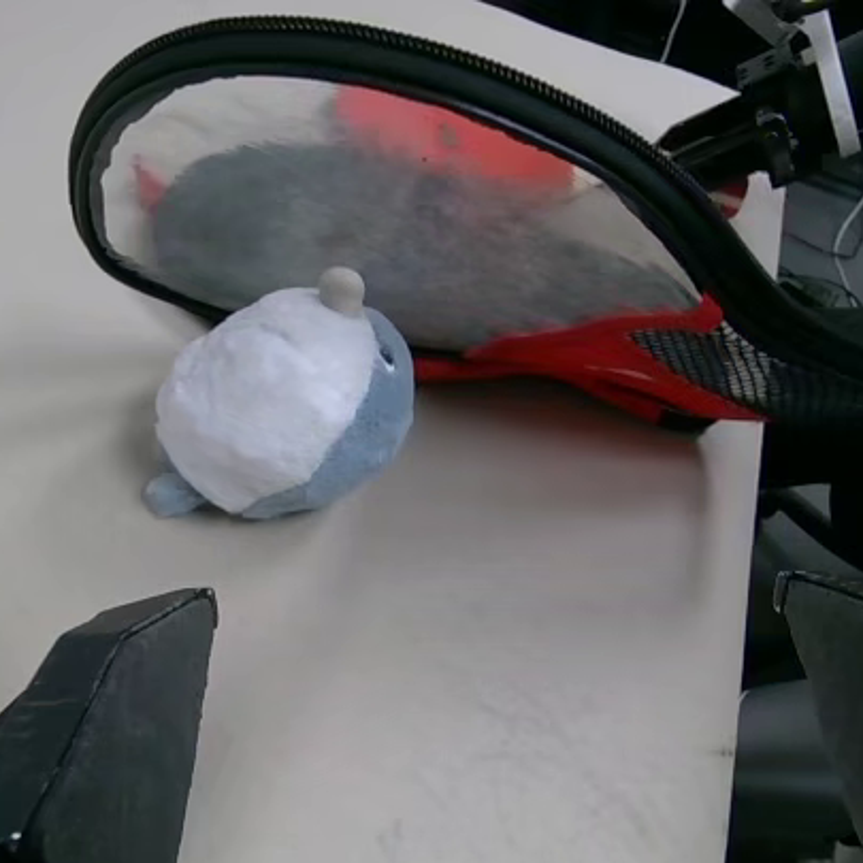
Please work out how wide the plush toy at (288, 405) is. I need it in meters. roughly 0.057 meters
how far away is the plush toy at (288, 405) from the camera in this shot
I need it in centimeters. The depth is 21.8 centimeters.
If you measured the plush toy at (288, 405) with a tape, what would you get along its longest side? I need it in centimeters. I'd guess 8.7 centimeters.
